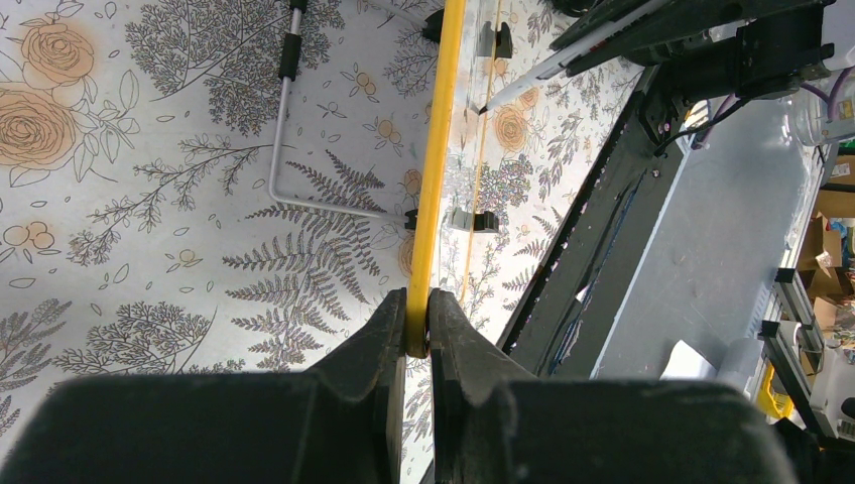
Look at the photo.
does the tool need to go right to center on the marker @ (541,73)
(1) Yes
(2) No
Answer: (1) Yes
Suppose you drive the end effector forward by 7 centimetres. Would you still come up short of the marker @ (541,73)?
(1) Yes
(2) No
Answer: (1) Yes
